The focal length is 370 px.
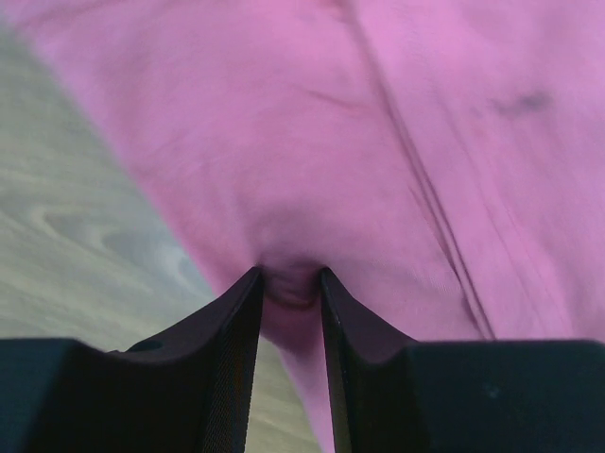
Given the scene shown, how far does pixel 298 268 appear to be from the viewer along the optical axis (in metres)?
0.152

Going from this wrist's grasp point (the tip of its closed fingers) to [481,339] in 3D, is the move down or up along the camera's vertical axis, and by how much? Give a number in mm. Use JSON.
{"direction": "down", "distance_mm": 29}

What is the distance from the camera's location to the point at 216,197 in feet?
0.490

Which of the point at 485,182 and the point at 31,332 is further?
the point at 31,332

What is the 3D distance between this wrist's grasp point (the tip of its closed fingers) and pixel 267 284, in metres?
0.013

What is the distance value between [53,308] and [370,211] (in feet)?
0.499

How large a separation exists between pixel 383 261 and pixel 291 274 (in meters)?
0.037

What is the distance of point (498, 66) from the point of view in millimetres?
127

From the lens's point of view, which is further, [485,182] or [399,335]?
[485,182]

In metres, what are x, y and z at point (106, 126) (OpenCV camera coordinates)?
(-0.079, -0.042, 0.147)

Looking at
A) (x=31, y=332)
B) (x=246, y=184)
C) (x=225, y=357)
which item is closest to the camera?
(x=225, y=357)

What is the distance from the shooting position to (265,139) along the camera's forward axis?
0.142 metres

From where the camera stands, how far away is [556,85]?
126mm

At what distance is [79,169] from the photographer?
153mm

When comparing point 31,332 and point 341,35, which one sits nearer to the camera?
point 341,35

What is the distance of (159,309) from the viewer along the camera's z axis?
0.544ft

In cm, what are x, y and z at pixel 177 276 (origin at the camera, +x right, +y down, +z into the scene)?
(-5.6, 2.0, 16.1)

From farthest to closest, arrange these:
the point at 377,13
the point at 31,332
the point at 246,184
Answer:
the point at 31,332, the point at 246,184, the point at 377,13

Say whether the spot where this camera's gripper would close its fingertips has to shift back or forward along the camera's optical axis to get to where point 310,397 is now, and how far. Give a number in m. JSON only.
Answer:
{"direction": "forward", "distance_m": 0.020}

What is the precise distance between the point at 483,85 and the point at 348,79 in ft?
0.156

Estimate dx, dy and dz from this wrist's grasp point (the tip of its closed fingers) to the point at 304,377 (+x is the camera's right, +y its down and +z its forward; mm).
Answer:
(6, 49, 17)

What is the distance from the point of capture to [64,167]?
0.153 m

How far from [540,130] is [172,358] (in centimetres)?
13.9

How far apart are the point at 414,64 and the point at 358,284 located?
8.5 cm

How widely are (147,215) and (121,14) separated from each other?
0.248 feet

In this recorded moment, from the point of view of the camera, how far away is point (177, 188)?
5.91 inches

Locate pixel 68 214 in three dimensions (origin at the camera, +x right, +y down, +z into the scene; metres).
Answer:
(-0.102, -0.007, 0.158)
